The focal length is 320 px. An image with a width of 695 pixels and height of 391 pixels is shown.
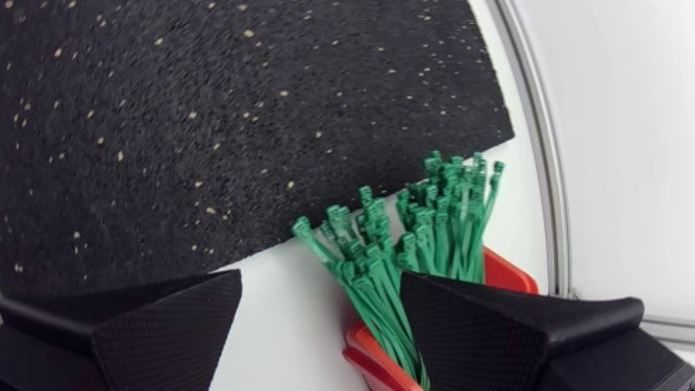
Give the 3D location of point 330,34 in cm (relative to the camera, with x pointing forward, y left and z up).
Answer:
(26.3, 1.3, 14.4)

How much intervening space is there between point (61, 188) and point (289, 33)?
0.22 m

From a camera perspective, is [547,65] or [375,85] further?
[547,65]

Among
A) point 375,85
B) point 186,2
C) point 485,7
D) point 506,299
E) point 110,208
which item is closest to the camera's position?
point 506,299

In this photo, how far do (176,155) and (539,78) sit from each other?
0.52m

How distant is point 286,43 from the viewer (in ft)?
0.79

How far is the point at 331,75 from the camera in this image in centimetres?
26.3

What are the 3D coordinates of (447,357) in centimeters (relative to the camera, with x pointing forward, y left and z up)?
(7.8, -2.8, -4.5)

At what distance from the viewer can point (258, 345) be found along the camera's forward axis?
23.6 cm

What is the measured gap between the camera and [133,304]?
0.05 metres

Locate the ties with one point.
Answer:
(412,239)

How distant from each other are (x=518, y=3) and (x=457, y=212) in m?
0.44

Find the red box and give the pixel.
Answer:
(384,379)

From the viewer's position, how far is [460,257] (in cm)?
23.1

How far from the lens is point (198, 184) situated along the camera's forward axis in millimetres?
209

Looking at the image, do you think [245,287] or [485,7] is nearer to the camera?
[245,287]

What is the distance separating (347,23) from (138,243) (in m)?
0.26

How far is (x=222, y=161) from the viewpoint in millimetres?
218

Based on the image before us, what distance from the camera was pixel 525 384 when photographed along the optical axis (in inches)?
1.79
